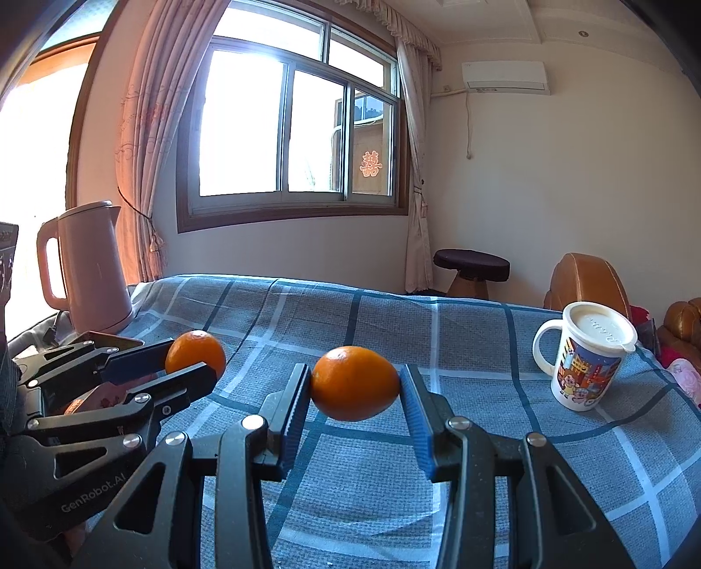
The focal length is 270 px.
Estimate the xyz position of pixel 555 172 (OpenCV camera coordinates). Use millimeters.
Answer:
(1633, -1042, 1530)

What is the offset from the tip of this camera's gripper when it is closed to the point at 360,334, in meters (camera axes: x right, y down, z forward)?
(0.008, 0.004, 0.204)

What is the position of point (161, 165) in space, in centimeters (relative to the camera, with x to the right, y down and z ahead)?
(-74.9, -53.0, 74.9)

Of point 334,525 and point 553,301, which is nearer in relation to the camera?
point 334,525

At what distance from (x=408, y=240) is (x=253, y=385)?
226.3cm

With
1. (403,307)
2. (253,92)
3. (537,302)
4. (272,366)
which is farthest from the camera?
(537,302)

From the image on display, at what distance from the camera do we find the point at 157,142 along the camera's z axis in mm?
686

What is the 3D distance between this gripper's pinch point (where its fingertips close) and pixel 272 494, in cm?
11.7

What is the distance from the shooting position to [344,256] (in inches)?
72.34

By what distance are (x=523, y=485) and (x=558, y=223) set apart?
7.765ft

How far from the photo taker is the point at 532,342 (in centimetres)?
28.8

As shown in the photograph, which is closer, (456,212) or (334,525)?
(334,525)

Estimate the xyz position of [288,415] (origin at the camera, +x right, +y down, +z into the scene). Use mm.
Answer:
(-22, 39, 84)

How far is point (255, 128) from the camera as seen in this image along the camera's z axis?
118.3 cm

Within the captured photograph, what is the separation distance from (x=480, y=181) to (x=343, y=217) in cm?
130.8

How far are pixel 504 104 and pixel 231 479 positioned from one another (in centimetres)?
270.1

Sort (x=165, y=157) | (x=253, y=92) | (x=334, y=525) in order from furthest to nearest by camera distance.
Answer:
1. (x=253, y=92)
2. (x=165, y=157)
3. (x=334, y=525)

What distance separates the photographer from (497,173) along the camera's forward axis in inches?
73.90

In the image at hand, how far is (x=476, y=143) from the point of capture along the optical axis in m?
1.916

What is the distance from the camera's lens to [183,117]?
80.1 cm

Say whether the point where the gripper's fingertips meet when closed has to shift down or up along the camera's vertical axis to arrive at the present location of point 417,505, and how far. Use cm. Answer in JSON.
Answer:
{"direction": "down", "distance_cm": 10.2}

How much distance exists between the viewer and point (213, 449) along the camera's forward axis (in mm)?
68

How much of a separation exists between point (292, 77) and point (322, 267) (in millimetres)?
1260

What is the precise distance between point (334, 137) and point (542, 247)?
6.036 feet

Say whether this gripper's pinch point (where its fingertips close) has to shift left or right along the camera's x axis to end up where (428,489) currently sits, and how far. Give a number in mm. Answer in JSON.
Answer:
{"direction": "right", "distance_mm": 52}

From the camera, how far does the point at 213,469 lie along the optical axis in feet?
0.205

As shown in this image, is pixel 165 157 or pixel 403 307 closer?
pixel 403 307
